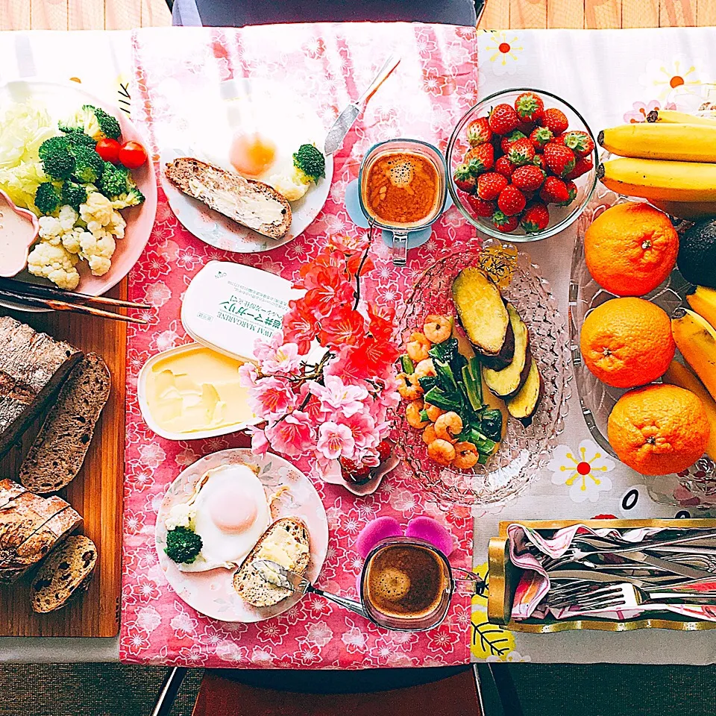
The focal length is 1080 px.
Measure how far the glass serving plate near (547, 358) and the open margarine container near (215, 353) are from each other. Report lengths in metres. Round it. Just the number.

0.4

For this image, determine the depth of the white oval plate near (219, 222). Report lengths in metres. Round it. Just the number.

1.3

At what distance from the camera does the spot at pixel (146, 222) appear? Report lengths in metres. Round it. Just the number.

1.2

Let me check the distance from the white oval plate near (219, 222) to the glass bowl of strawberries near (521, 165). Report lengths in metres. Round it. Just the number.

0.4

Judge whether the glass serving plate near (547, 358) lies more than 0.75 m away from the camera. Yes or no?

Yes

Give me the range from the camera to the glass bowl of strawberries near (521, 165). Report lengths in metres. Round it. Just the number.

1.2

